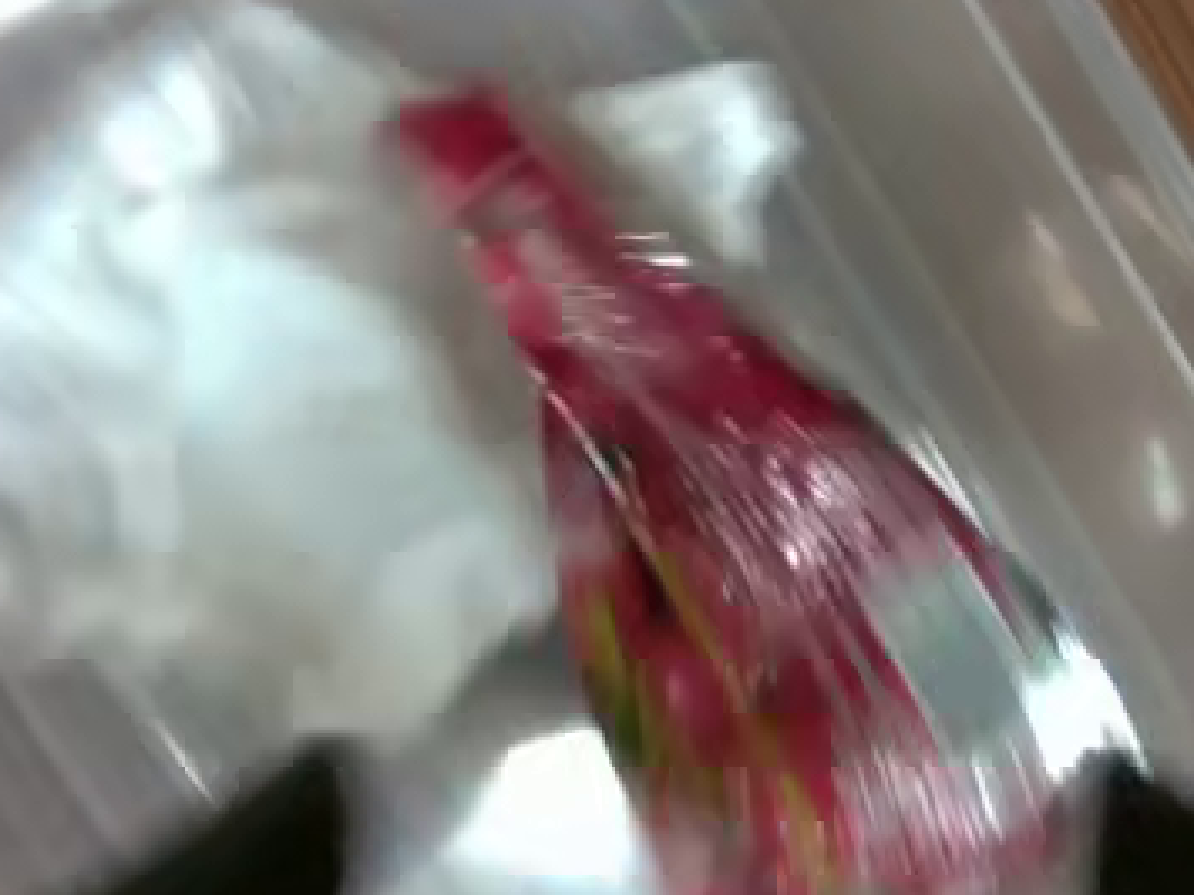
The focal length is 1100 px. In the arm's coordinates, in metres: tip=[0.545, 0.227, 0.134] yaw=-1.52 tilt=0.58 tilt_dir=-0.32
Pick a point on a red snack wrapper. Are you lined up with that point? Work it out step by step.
Red snack wrapper: at (724, 607)
Spot straight below the gripper: (590, 649)
Offset right in the picture ≈ 0.019 m
Offset up in the picture ≈ 0.008 m
Picture right, in the arm's axes = (cos(yaw), sin(yaw)) = (cos(-1.52), sin(-1.52)) = (0.051, -0.999)
Picture up, in the arm's axes = (-sin(yaw), cos(yaw)) = (0.999, 0.051)
Move = offset right × picture right + offset up × picture up = 0.019 × (0.051, -0.999) + 0.008 × (0.999, 0.051) = (0.009, -0.019) m
New position = tip + move = (0.545, 0.227) + (0.009, -0.019) = (0.554, 0.208) m
Length of the move = √(0.009² + (-0.019)²) = 0.021 m
Lined up (within 0.02 m)? 0.021 ≥ 0.02, so no
